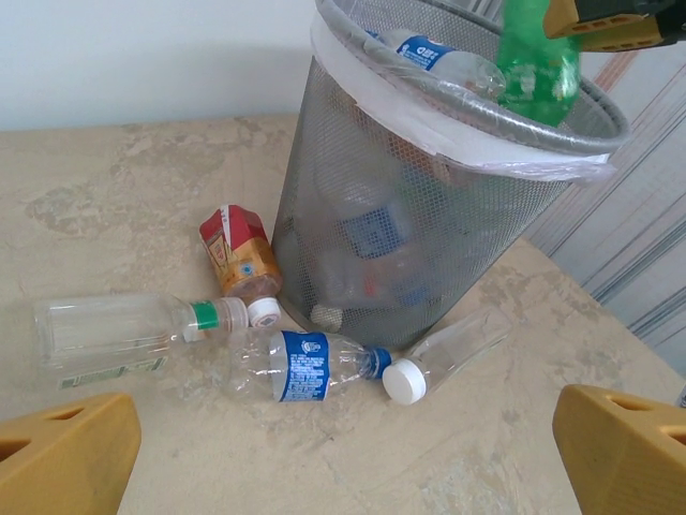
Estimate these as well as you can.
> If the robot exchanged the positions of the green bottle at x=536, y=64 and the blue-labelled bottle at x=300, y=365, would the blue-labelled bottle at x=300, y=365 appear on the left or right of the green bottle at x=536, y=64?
right
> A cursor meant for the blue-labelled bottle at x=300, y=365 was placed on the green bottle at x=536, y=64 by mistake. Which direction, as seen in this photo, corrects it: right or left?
left
